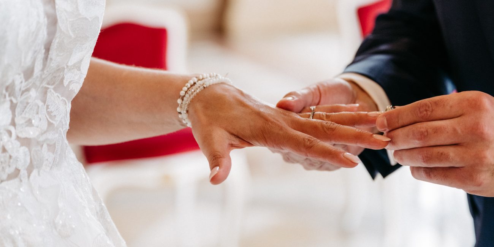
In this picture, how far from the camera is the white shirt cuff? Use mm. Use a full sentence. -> The white shirt cuff is at a depth of 655 mm.
